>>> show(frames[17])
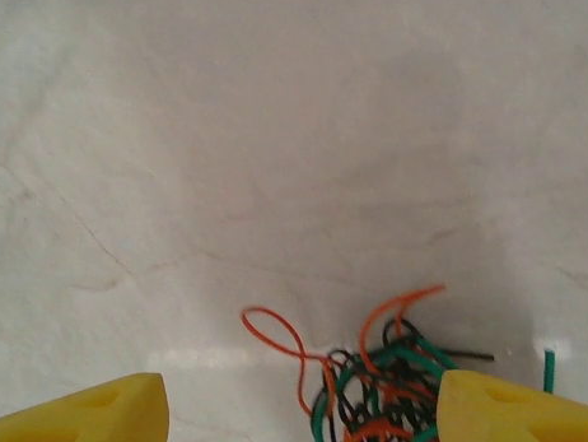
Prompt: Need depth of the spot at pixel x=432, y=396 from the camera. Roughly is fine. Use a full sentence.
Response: From the viewpoint of this photo, the spot at pixel x=432, y=396 is 18 cm away.

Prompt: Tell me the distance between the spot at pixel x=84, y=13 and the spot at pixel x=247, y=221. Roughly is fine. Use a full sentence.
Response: Going straight from the spot at pixel x=84, y=13 to the spot at pixel x=247, y=221 covers 10 cm.

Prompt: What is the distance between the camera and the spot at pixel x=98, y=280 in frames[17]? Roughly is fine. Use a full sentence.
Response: The spot at pixel x=98, y=280 in frames[17] sits 22 cm from the camera.

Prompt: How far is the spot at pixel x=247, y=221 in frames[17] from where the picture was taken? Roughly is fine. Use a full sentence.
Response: The spot at pixel x=247, y=221 in frames[17] lies at roughly 20 cm from the camera.

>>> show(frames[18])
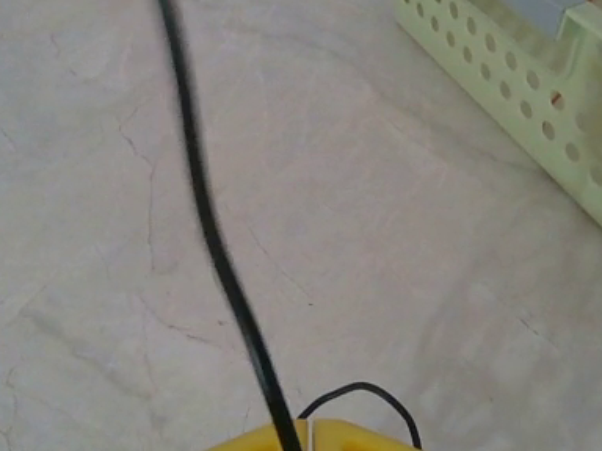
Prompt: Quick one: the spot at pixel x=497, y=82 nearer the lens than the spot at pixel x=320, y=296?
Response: no

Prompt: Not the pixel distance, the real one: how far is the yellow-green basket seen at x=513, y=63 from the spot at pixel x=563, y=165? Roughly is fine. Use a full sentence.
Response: In the real scene, the yellow-green basket seen at x=513, y=63 and the spot at pixel x=563, y=165 are separated by 5 cm, point to point.

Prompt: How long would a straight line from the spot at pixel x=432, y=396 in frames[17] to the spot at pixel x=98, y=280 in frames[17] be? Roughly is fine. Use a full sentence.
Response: Measured in 3D, the distance from the spot at pixel x=432, y=396 in frames[17] to the spot at pixel x=98, y=280 in frames[17] is 15 cm.

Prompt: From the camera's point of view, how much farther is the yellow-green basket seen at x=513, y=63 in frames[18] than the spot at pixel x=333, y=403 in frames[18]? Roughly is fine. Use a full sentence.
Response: From the camera, the yellow-green basket seen at x=513, y=63 in frames[18] is more distant than the spot at pixel x=333, y=403 in frames[18] by 5 cm.

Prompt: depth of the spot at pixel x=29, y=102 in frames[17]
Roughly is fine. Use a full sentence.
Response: Seen from the camera, the spot at pixel x=29, y=102 in frames[17] lies at a depth of 20 cm.

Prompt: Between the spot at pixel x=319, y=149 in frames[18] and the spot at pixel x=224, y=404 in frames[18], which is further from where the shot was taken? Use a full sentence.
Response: Between the spot at pixel x=224, y=404 in frames[18] and the spot at pixel x=319, y=149 in frames[18], the one lying at greater depth is the spot at pixel x=319, y=149 in frames[18].

